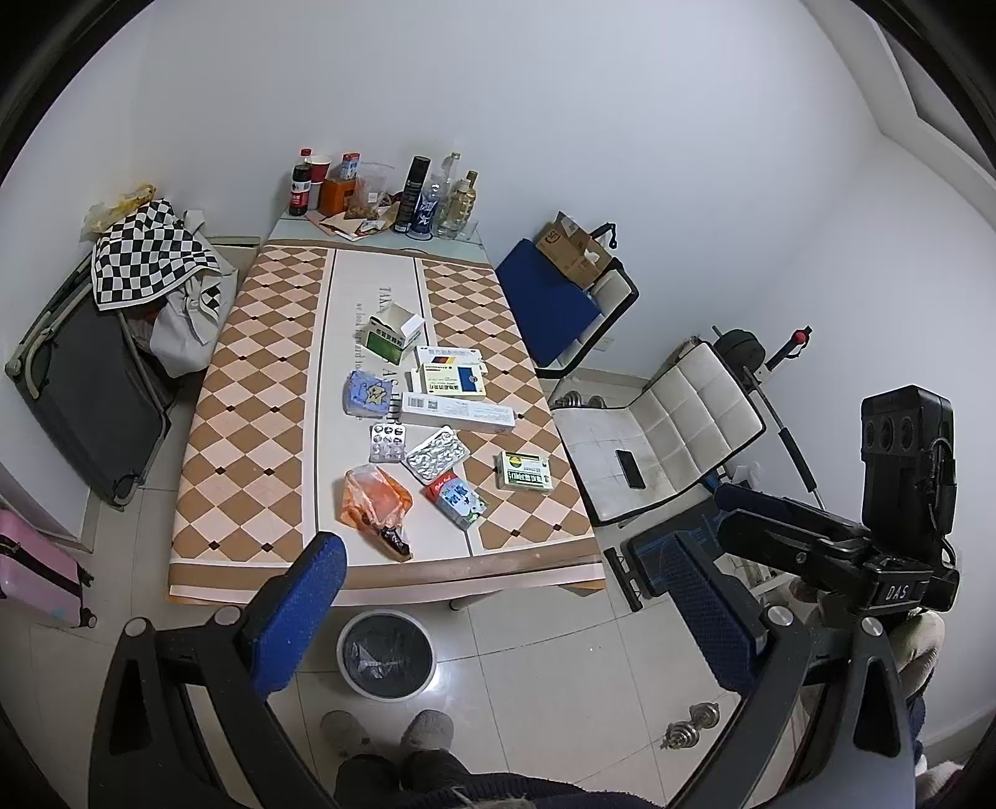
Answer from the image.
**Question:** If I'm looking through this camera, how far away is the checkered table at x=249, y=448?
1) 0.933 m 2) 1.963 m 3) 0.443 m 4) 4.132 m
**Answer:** 3)

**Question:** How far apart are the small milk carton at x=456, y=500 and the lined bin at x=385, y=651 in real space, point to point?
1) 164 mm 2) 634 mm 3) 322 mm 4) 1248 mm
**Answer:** 2)

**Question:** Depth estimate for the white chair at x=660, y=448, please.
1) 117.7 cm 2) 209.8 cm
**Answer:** 1)

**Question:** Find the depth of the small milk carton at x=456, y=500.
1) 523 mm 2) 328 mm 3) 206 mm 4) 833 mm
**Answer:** 1)

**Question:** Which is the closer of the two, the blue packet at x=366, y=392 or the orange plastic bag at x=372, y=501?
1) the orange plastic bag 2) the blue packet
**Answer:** 1)

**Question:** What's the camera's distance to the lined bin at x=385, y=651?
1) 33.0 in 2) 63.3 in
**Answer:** 1)

